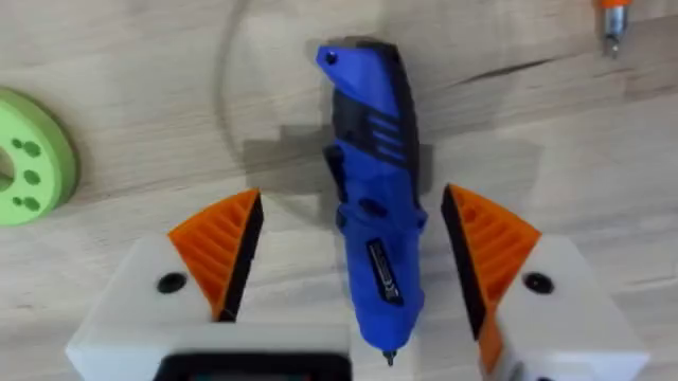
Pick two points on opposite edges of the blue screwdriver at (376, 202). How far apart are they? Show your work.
Real size ≈ 4.7 cm
Opposite edges: (338, 207), (417, 198)
Size in the image = √((417 − 338)² + (207 − 198)²) = 80 px
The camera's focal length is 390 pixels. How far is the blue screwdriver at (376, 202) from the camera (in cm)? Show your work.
Distance = focal length × real size / size in the image = 390 × 4.7 / 80 = 22.9 cm
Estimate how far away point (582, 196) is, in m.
0.26
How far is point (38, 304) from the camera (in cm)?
30.2
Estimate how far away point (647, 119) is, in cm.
24.0
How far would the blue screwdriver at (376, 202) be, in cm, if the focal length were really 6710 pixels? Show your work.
Distance = focal length × real size / size in the image = 6710 × 4.7 / 80 = 394.2 cm
